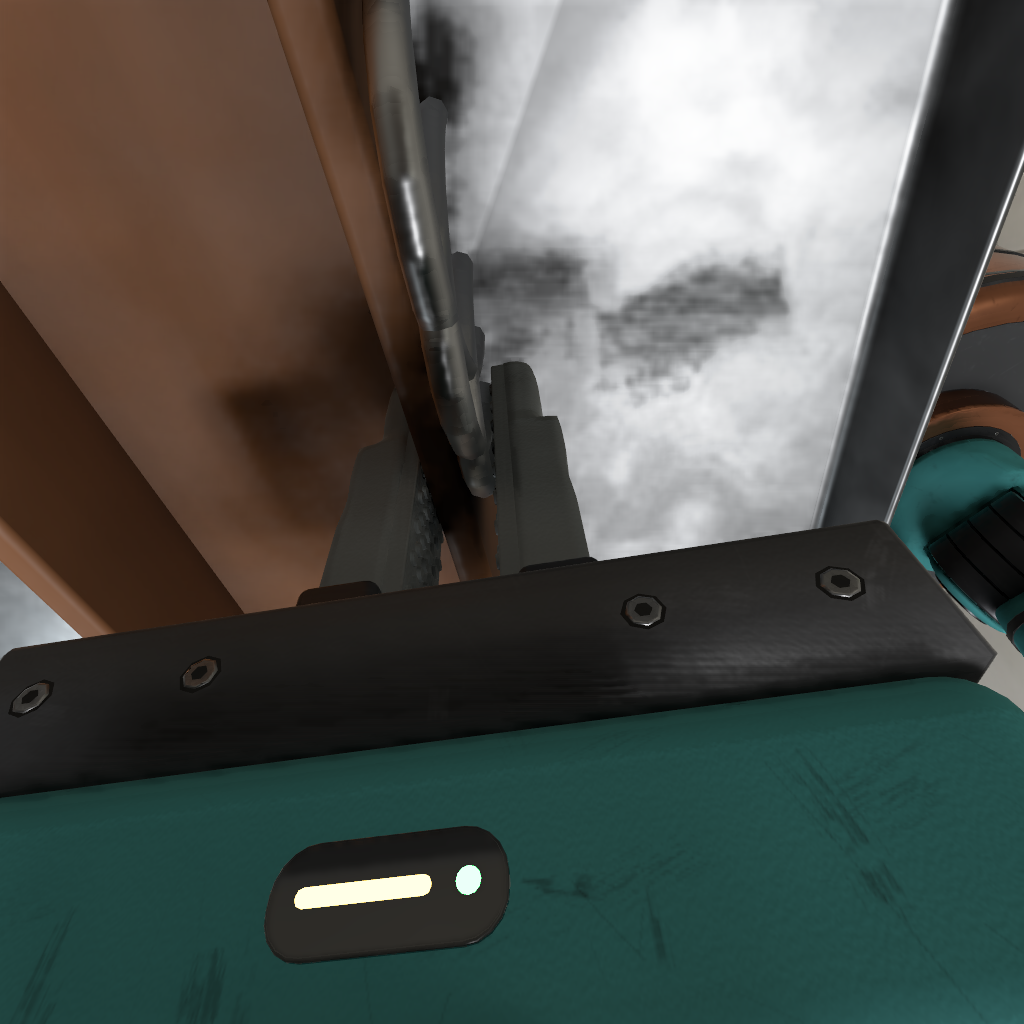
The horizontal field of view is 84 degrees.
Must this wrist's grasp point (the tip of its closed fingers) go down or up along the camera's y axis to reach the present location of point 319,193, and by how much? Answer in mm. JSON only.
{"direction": "up", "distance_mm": 37}

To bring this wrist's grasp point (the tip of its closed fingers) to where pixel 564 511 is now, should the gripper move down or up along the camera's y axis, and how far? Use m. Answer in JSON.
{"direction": "down", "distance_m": 0.029}

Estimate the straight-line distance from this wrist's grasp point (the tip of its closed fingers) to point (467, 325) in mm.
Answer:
44

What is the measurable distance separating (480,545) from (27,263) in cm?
11.6

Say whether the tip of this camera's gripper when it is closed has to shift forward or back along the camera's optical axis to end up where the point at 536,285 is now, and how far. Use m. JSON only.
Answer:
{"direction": "forward", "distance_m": 0.075}

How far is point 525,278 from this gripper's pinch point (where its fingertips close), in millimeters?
98

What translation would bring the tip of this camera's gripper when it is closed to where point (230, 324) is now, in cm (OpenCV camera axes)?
(-5.5, -1.6, -1.7)

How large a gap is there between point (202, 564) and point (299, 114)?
0.429ft

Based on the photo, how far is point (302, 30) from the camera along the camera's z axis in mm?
69

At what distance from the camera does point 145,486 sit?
159 millimetres

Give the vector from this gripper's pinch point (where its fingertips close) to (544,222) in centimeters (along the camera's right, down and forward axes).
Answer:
(2.4, -7.9, 6.0)

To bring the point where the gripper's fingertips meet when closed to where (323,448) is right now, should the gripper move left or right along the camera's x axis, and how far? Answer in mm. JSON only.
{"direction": "left", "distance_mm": 41}

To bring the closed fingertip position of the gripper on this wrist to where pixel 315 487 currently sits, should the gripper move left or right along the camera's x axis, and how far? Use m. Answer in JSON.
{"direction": "left", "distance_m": 0.046}

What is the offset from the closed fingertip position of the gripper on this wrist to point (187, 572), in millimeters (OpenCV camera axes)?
(-87, 47, 22)

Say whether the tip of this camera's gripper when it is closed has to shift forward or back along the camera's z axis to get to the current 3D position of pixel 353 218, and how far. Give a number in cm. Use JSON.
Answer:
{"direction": "back", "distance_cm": 6.7}

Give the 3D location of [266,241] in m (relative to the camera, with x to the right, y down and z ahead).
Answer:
(-0.053, -0.059, 0.122)

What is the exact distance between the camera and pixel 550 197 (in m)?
0.204

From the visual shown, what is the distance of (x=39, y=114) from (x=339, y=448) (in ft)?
0.285

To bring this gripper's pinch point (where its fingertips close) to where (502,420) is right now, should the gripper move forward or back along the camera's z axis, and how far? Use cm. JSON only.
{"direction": "back", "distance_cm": 2.8}

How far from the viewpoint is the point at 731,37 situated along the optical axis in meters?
0.178
